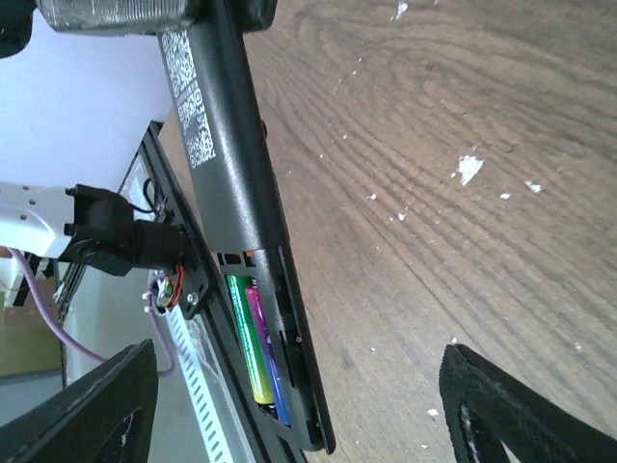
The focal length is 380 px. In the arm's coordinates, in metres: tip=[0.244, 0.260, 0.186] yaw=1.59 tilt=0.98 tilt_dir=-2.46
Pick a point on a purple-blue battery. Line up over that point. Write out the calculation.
Purple-blue battery: at (254, 299)
Going straight down, the gripper lands at: (515, 351)
Gap right in the picture ≈ -0.019 m
Gap up in the picture ≈ 0.018 m
Picture right, in the arm's axes = (cos(yaw), sin(yaw)) = (cos(1.59), sin(1.59)) = (-0.019, 1.000)
Picture up, in the arm's axes = (-sin(yaw), cos(yaw)) = (-1.000, -0.019)
Move = gap right × picture right + gap up × picture up = -0.019 × (-0.019, 1.000) + 0.018 × (-1.000, -0.019) = (-0.018, -0.019) m
Goal = tip + move = (0.244, 0.260) + (-0.018, -0.019) = (0.226, 0.241) m
Distance to move = √((-0.018)² + (-0.019)²) = 0.026 m
Lined up to begin with (within 0.02 m)? 0.026 ≥ 0.02, so no
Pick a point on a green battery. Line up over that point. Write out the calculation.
Green battery: at (238, 284)
Going straight down, the gripper lands at: (515, 351)
Gap right in the picture ≈ -0.027 m
Gap up in the picture ≈ 0.024 m
Picture right, in the arm's axes = (cos(yaw), sin(yaw)) = (cos(1.59), sin(1.59)) = (-0.019, 1.000)
Picture up, in the arm's axes = (-sin(yaw), cos(yaw)) = (-1.000, -0.019)
Move = gap right × picture right + gap up × picture up = -0.027 × (-0.019, 1.000) + 0.024 × (-1.000, -0.019) = (-0.023, -0.027) m
Goal = tip + move = (0.244, 0.260) + (-0.023, -0.027) = (0.221, 0.233) m
Distance to move = √((-0.023)² + (-0.027)²) = 0.035 m
Lined up to begin with (within 0.02 m)? 0.035 ≥ 0.02, so no
